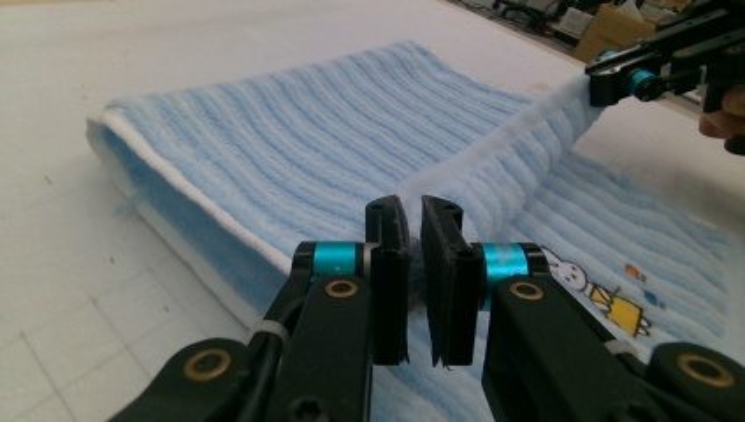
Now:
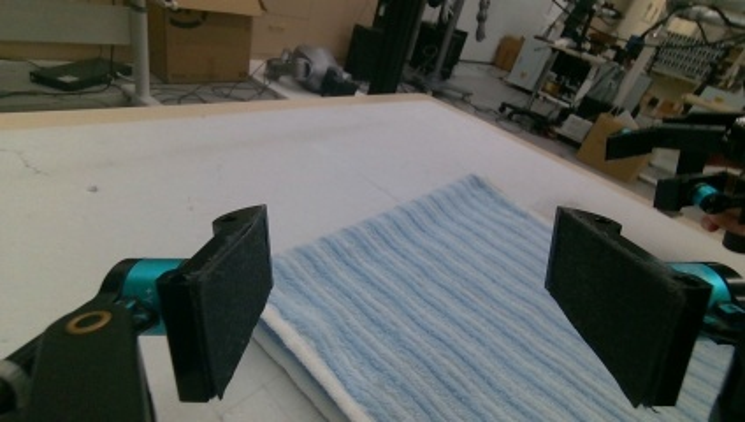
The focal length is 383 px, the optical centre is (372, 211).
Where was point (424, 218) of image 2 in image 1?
[365, 102]
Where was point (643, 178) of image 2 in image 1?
hidden
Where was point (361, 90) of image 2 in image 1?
out of view
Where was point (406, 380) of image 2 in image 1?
hidden
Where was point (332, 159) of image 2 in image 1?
[266, 44]
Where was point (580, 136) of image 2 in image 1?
[579, 32]
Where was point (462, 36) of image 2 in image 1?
out of view
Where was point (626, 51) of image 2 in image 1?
out of view
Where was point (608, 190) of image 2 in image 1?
hidden
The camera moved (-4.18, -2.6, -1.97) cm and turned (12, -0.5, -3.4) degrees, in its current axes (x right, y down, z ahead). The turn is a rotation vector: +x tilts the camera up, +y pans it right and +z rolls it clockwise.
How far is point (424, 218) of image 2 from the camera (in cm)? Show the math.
In image 1: (365, 102)
Lens distortion: small
With the camera's turn undone = (365, 102) rotated by (-12, 0.5, 3.4) degrees = (372, 185)
Disparity in x = 372 - 424 = -52 px
Pixels from centre = 372 - 372 = 0 px
Depth = (focal length * move right - pixels from centre * move ahead) / disparity = (383 * (-4.18) - 0 * (-1.97)) / (-52) = (-1600.94 - 0) / (-52) = -1600.94 / (-52) = 30.8 cm
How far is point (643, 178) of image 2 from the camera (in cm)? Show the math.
In image 1: hidden, so can't triangulate
Depth by eye: about 302.0 cm
